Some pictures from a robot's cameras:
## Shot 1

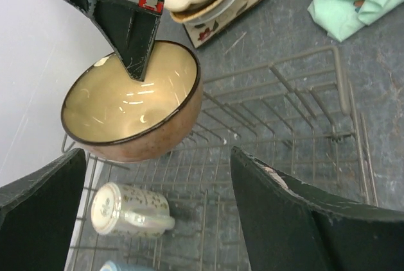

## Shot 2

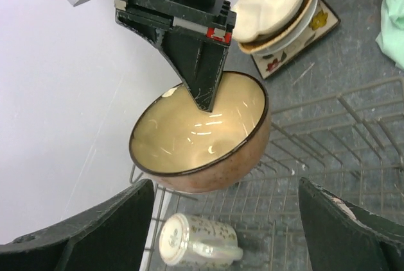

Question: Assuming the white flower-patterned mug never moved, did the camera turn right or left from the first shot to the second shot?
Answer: left

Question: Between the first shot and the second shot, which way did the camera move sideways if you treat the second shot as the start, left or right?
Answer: right

